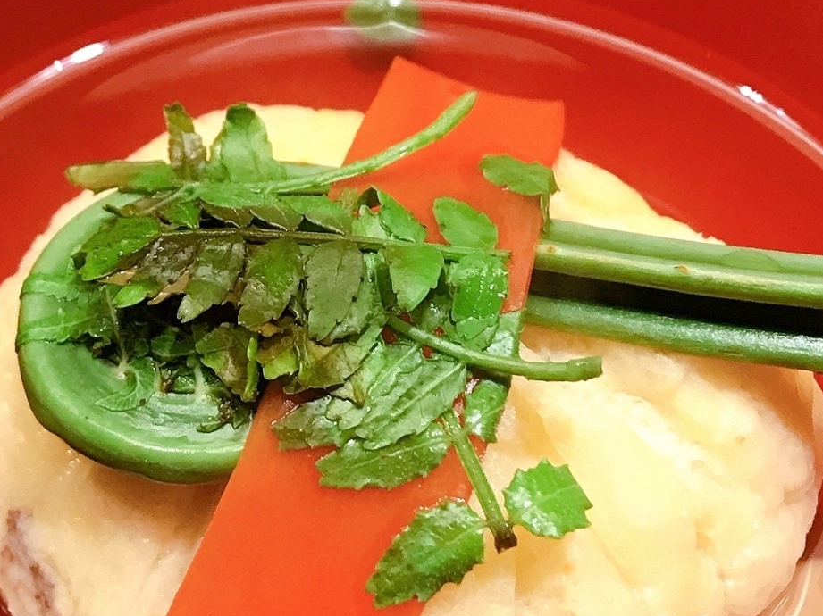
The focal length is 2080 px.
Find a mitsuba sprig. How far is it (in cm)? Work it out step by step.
Location: (318, 320)
Edge pixels: (71, 173), (590, 508)
Size in the image = √((590 − 71)² + (508 − 173)²) = 618 px
Real size ≈ 4.2 cm
Distance = focal length × real size ÷ size in the image = 2080 × 4.2 ÷ 618 = 14.1 cm
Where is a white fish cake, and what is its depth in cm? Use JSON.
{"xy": [518, 609], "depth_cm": 14.5}
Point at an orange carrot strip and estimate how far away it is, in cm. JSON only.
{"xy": [300, 570], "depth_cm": 13.8}
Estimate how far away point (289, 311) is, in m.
0.141
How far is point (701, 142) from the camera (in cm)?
18.3
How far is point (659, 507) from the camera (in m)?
0.147
